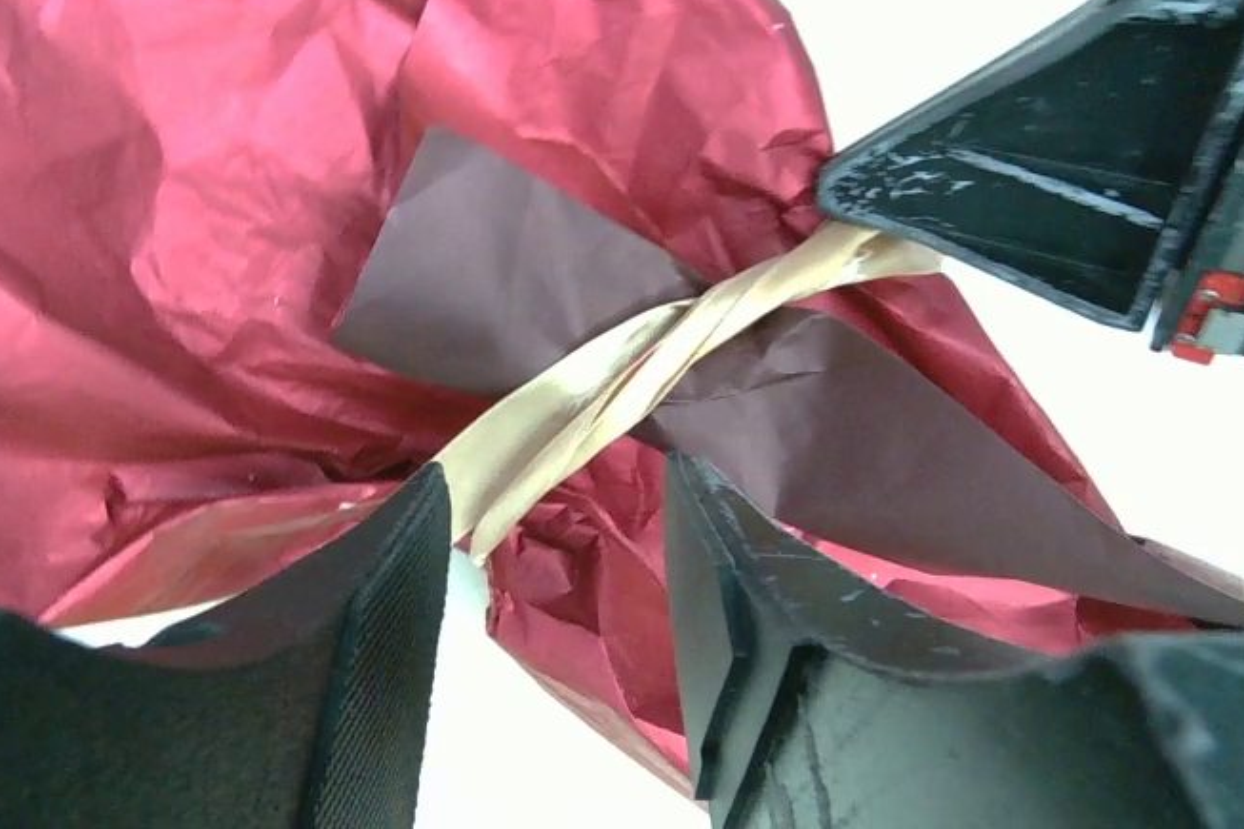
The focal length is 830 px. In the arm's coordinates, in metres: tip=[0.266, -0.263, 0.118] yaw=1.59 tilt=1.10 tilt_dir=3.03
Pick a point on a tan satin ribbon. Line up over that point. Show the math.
Tan satin ribbon: pixel (595, 395)
Spot straight below the gripper: (515, 495)
Gap right in the picture: about 0.015 m
Gap up in the picture: about 0.023 m
Picture right, in the arm's axes = (cos(yaw), sin(yaw)) = (cos(1.59), sin(1.59)) = (-0.019, 1.000)
Picture up, in the arm's axes = (-sin(yaw), cos(yaw)) = (-1.000, -0.019)
Move = gap right * picture right + gap up * picture up = 0.015 * (-0.019, 1.000) + 0.023 * (-1.000, -0.019) = (-0.023, 0.015) m
New position = tip + move = (0.266, -0.263) + (-0.023, 0.015) = (0.243, -0.248) m
Length of the move = sqrt((-0.023)^2 + 0.015^2) = 0.027 m
Lined up before the move (within 0.02 m)? 0.027 >= 0.02, so no
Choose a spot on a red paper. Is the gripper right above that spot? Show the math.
Red paper: pixel (73, 191)
Spot straight below the gripper: (515, 495)
Gap right in the picture: about -0.098 m
Gap up in the picture: about 0.060 m
Picture right, in the arm's axes = (cos(yaw), sin(yaw)) = (cos(1.59), sin(1.59)) = (-0.019, 1.000)
Picture up, in the arm's axes = (-sin(yaw), cos(yaw)) = (-1.000, -0.019)
Move = gap right * picture right + gap up * picture up = -0.098 * (-0.019, 1.000) + 0.060 * (-1.000, -0.019) = (-0.058, -0.099) m
New position = tip + move = (0.266, -0.263) + (-0.058, -0.099) = (0.208, -0.362) m
Length of the move = sqrt((-0.058)^2 + (-0.099)^2) = 0.115 m
Lined up (within 0.02 m)? 0.115 >= 0.02, so no
